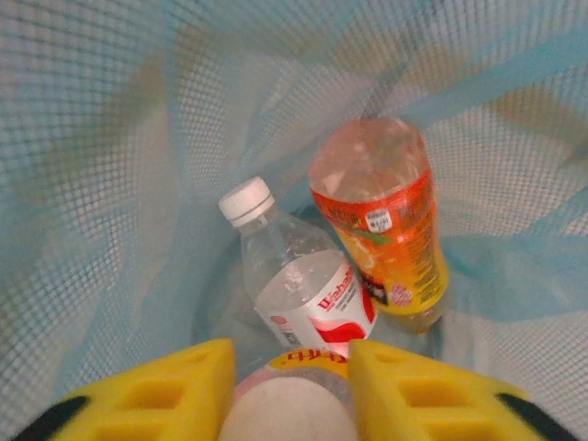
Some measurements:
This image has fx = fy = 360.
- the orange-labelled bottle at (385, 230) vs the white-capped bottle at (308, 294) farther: the white-capped bottle
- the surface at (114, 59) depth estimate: 94 mm
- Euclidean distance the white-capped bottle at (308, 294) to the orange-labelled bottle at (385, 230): 65 mm
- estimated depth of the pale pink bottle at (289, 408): 77 mm
